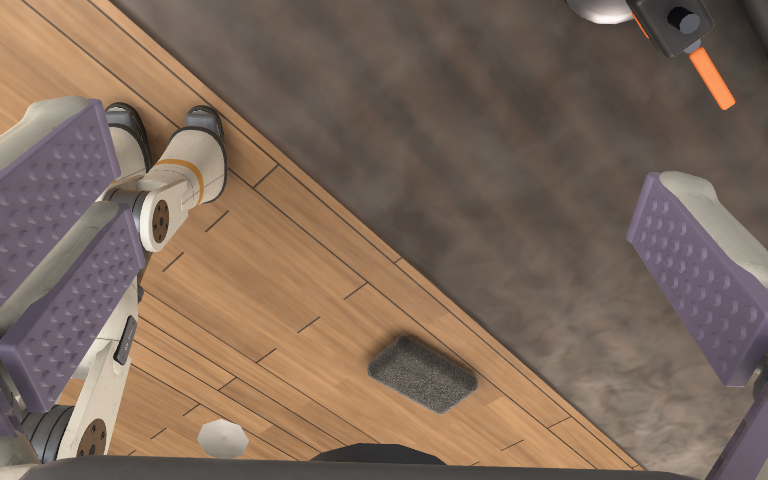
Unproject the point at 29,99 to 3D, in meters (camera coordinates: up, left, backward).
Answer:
(0.291, 0.733, -1.152)

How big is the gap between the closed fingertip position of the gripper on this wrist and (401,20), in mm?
247

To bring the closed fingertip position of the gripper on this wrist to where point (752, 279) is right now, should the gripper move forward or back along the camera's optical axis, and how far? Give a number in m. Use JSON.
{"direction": "back", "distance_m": 0.037}

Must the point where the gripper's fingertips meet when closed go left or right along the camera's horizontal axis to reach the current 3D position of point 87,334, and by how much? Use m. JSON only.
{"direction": "left", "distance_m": 0.062}

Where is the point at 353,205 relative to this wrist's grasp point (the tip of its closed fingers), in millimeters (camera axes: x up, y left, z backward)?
(16, 23, -291)

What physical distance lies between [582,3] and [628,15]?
3.0cm

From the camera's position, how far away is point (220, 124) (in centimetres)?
116.5

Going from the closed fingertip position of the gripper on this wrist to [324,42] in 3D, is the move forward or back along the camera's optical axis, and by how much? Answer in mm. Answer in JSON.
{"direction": "forward", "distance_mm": 220}

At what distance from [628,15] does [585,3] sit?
0.03 metres

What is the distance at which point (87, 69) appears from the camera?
3.655 feet

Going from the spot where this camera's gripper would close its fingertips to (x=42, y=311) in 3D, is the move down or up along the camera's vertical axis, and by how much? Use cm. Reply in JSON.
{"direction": "down", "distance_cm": 2.4}

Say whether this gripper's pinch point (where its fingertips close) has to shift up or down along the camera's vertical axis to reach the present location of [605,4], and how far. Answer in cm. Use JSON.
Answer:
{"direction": "up", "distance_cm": 12.9}

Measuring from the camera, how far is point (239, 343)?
61.55 inches

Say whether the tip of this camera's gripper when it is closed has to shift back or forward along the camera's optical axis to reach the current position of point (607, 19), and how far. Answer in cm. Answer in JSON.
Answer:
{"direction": "forward", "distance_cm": 20.3}

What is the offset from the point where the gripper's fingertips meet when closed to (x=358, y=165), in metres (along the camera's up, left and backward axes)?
(0.043, 0.018, -0.271)

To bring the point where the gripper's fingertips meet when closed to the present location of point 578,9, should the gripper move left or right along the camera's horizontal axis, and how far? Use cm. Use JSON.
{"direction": "right", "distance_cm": 11.7}

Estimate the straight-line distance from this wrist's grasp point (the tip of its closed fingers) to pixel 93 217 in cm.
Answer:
6.6

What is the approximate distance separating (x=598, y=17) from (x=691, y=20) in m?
0.06

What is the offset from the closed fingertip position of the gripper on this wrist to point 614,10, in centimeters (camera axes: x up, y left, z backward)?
(12.6, -13.7, -19.8)

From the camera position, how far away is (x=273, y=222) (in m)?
1.32
